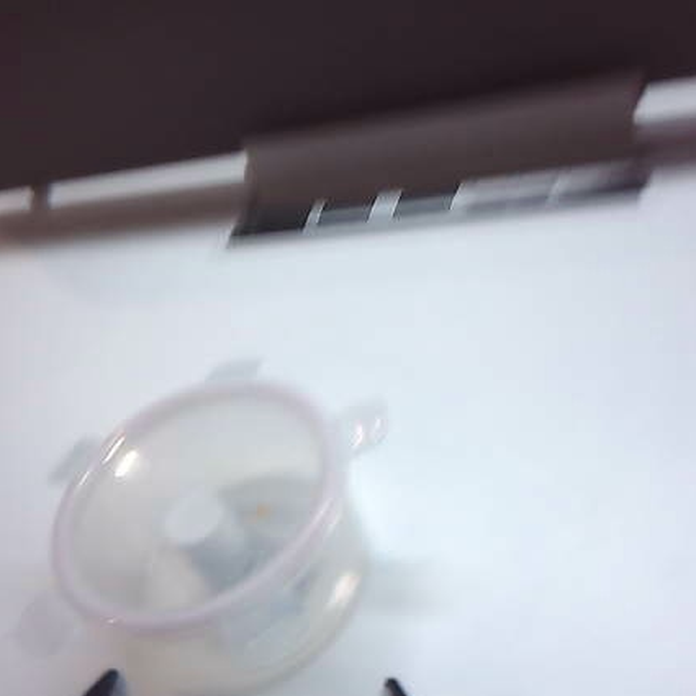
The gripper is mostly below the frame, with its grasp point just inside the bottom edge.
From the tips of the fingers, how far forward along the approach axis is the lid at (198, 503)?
0.241m
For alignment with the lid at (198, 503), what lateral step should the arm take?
left by 0.060m
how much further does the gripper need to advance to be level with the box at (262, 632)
0.211m
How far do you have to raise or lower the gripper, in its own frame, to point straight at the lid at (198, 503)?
down by 0.175m
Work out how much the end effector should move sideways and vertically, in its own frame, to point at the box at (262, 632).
left by 0.026m, then down by 0.239m
